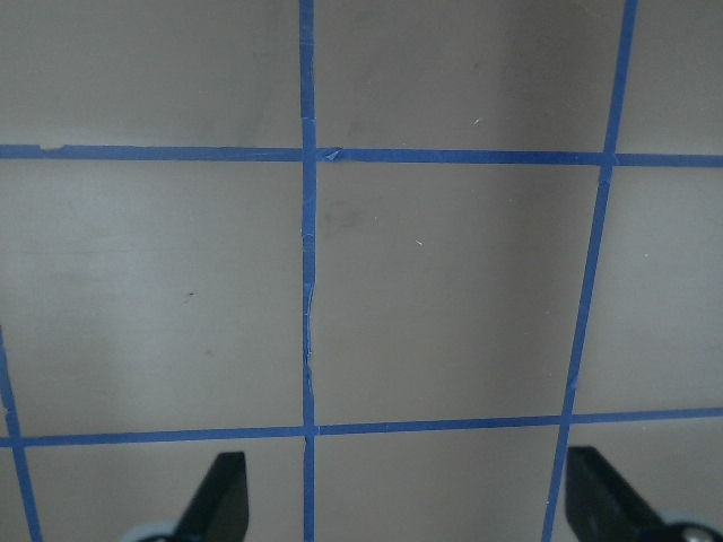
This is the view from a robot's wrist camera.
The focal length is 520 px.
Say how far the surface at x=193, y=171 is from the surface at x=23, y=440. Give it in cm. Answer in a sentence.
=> Taking depth into account, the surface at x=193, y=171 and the surface at x=23, y=440 are 27.0 cm apart.
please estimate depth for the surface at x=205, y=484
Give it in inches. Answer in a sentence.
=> The surface at x=205, y=484 has a depth from the camera of 5.0 in.
